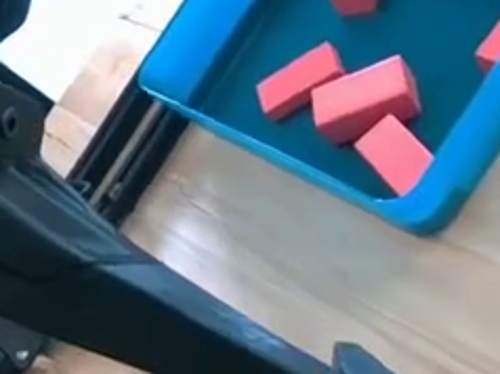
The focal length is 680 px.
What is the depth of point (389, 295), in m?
0.405
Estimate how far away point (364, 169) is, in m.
0.444
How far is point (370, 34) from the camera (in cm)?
48.3
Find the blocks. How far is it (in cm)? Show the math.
Pixel: (349, 93)
Edge pixels: (316, 121), (415, 81)
Size in pixels = √((415 - 316)² + (121 - 81)²) = 107 px
Real size ≈ 6.5 cm
Depth = focal length · real size / size in pixels = 680 · 6.5 / 107 = 41.3 cm
